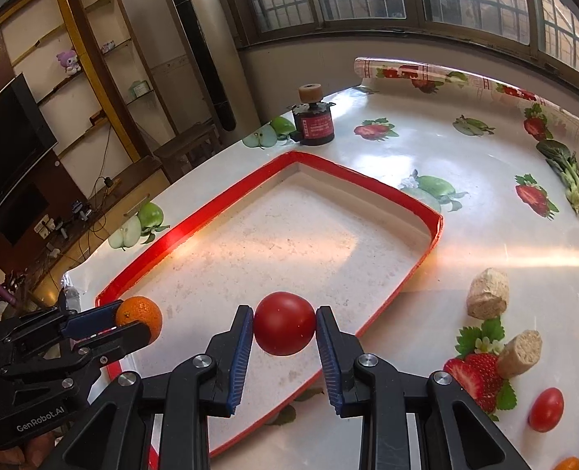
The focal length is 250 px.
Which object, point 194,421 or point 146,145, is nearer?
point 194,421

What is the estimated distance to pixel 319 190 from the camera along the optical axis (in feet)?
0.945

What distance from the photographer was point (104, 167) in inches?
61.89

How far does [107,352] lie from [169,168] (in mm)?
1607

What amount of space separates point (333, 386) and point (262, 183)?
0.259 meters

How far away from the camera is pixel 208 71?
1492 mm

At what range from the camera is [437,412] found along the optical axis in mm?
51

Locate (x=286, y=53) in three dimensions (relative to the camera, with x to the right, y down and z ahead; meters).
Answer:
(-0.009, -1.272, 1.442)

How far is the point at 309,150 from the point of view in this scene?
1.201 feet

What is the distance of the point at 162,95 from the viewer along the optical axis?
160.0cm

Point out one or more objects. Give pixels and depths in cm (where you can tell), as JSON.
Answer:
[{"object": "small tomato", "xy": [546, 404]}, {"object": "dark jar", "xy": [314, 122], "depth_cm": 34.4}, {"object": "fruit-print tablecloth", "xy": [482, 218], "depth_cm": 21.2}, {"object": "red tomato", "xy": [284, 323], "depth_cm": 10.8}]

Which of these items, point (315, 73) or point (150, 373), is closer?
point (150, 373)

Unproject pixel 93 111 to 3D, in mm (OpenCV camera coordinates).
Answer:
(-1432, -947, 1299)

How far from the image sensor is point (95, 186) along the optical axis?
5.166 feet

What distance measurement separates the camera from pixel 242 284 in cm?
22.3

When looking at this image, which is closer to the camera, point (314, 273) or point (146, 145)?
point (314, 273)

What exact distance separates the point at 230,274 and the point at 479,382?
0.763 ft

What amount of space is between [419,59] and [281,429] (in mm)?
1437
